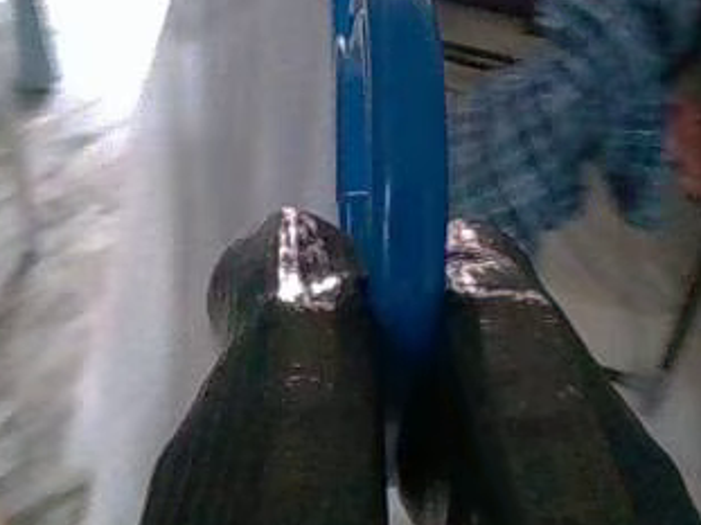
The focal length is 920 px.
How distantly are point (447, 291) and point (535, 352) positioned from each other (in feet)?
0.036

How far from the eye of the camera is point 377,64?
0.080 m

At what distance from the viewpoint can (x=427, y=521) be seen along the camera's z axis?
0.074 metres

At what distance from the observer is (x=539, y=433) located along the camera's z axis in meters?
0.064

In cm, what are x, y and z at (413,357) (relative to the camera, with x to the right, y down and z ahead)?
(0.5, 0.8, 7.7)

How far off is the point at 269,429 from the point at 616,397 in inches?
1.03

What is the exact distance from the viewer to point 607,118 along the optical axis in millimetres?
535

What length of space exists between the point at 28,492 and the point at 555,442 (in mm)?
1010

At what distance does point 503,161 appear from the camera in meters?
0.528

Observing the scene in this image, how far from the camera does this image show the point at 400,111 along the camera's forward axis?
78 mm

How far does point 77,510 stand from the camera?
97.7 centimetres

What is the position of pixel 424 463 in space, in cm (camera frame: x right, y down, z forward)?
(0.6, 1.6, 7.4)

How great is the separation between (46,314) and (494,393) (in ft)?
3.859

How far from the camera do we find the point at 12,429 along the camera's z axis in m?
1.029

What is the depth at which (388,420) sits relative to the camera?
7.7 centimetres

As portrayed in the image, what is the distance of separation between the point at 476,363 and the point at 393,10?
0.110 ft

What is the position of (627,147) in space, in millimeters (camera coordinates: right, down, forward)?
(166, -70, 556)
